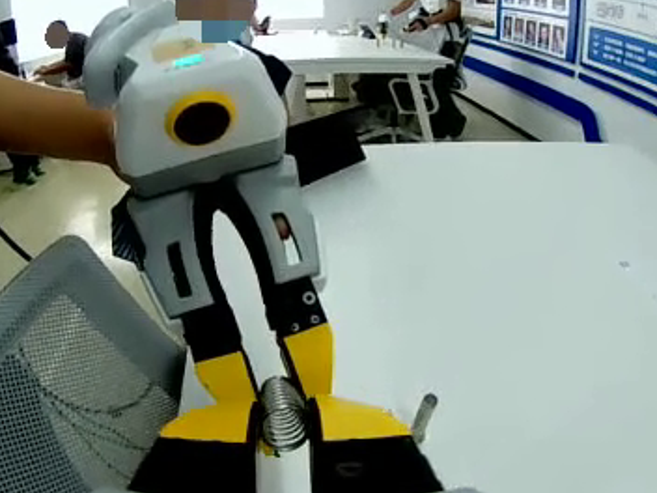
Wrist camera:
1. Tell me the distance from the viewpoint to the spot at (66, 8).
3306 mm
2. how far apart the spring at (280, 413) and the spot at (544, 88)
3412 mm
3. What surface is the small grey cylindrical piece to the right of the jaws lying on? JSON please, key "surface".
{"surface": "white tabletop"}
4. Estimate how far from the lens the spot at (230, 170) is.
177 mm
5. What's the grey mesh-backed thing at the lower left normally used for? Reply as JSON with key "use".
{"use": "sitting on"}
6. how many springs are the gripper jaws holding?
just one
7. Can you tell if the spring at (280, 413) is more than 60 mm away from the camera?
yes
